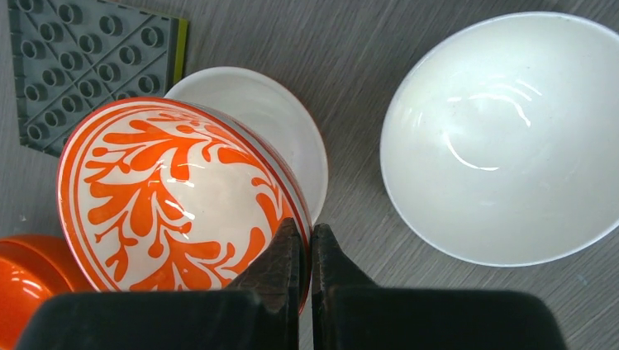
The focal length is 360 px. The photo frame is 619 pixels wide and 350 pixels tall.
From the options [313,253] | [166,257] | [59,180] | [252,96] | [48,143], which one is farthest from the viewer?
[48,143]

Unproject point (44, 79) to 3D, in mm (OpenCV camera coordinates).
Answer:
(-200, -72, 273)

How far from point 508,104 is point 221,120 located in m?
0.169

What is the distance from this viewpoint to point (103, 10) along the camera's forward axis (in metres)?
0.249

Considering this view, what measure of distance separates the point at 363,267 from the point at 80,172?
0.635ft

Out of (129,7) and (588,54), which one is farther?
(129,7)

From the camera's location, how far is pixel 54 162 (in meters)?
0.326

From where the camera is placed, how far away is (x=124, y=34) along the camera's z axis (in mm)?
251

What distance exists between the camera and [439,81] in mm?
201

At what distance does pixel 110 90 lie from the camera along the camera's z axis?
267 mm

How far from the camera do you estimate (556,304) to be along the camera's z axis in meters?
0.235

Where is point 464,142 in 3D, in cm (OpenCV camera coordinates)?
(9.5, -2.0, 21.9)

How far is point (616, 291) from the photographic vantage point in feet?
0.732

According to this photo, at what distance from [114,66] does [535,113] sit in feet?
0.907

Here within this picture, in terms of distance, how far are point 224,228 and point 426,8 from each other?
172mm

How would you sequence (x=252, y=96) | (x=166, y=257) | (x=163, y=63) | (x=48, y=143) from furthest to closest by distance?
(x=48, y=143), (x=163, y=63), (x=252, y=96), (x=166, y=257)

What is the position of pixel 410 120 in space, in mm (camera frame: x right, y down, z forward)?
(55, -30, 195)

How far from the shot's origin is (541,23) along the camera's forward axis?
149 mm

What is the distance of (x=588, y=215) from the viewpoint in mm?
165

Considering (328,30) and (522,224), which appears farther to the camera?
(328,30)

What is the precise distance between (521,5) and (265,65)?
158 millimetres

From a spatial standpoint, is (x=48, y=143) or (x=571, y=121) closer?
(x=571, y=121)

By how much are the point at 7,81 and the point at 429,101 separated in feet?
1.153
